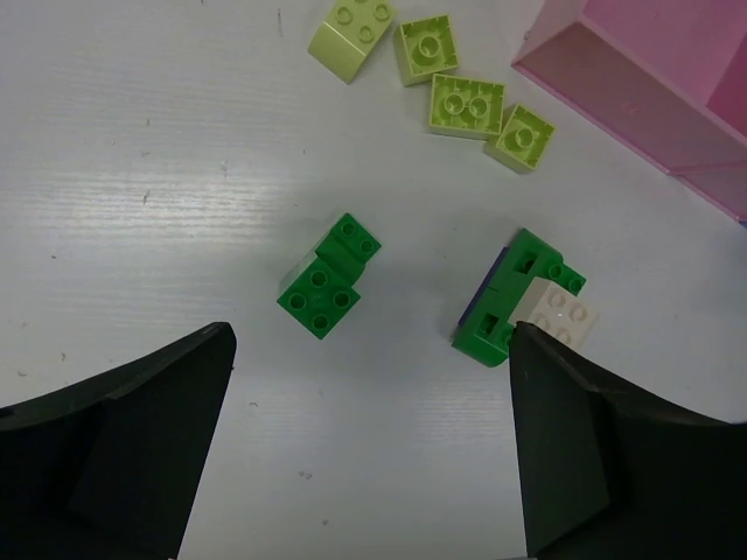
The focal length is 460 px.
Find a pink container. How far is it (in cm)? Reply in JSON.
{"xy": [651, 69], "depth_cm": 24.5}
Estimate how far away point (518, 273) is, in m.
0.287
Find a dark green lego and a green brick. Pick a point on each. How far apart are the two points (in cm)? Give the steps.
Dark green lego: at (483, 337), depth: about 29.3 cm
Green brick: at (465, 105), depth: about 28.7 cm
Gap in the image plane: about 14.7 cm
Depth gap = 29.3 - 28.7 = 0.6 cm
Straight-line distance = sqrt(gap in the image plane^2 + depth gap^2) = sqrt(14.7^2 + 0.6^2) = 14.7 cm
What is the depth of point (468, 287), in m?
0.323
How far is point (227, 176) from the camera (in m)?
0.284
